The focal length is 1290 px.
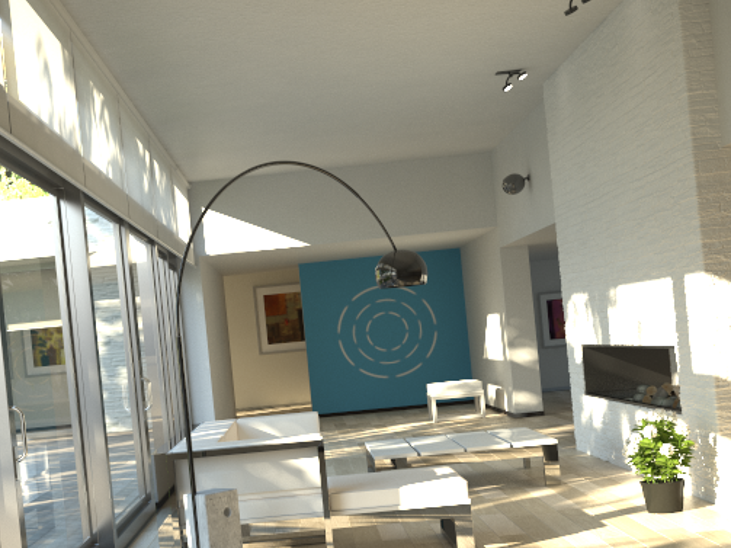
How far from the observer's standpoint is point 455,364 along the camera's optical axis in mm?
18318

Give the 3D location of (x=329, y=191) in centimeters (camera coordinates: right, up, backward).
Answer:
(-42, 94, -1489)

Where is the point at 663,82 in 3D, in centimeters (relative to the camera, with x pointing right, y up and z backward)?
(169, 109, -766)

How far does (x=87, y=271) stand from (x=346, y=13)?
2.23m

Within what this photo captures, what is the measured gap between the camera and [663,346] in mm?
8130

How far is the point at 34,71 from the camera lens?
19.6 ft

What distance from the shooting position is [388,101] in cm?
1098

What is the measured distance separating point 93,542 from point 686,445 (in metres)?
3.30

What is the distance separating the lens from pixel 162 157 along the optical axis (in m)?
12.0

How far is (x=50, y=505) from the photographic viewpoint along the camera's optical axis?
237 inches

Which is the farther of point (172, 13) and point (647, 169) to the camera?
point (647, 169)

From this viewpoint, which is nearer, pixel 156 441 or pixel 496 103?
pixel 156 441

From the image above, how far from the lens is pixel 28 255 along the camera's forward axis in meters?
6.15

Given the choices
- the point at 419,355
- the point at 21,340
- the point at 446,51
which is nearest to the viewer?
the point at 21,340

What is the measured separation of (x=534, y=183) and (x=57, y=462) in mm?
7261

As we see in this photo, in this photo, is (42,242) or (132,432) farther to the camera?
(132,432)

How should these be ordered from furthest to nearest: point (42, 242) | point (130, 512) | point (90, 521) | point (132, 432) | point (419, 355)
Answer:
point (419, 355)
point (132, 432)
point (130, 512)
point (90, 521)
point (42, 242)

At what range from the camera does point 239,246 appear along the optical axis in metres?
14.8

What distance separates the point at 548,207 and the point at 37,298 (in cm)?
668

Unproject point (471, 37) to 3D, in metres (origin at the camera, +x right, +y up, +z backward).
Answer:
(0.70, 1.59, -8.92)

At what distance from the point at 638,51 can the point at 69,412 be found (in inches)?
160

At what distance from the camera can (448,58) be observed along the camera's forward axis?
9.55 m

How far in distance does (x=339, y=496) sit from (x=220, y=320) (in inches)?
452
